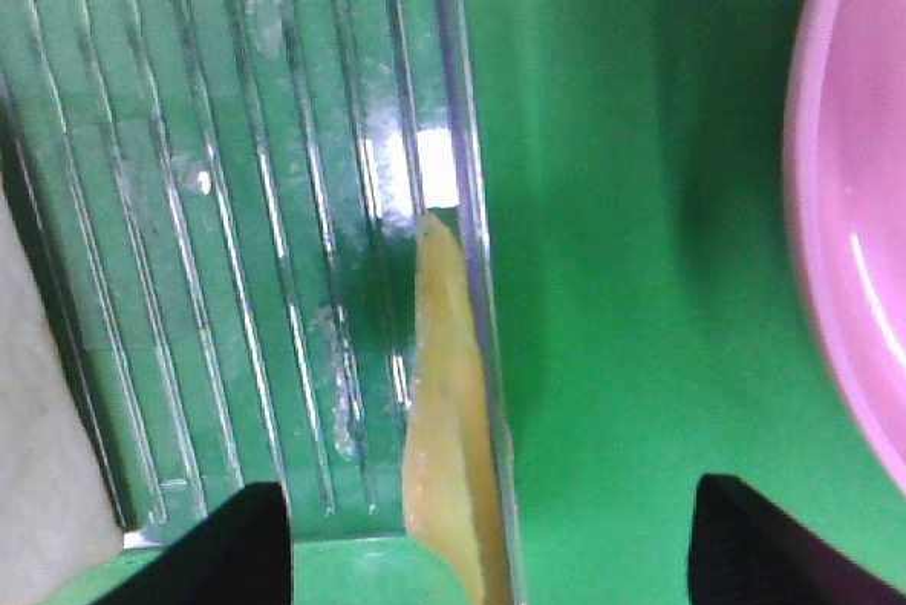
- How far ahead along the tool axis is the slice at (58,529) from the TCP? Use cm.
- Close to 4.5 cm.
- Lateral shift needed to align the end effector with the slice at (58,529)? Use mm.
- Roughly 96 mm to the left.
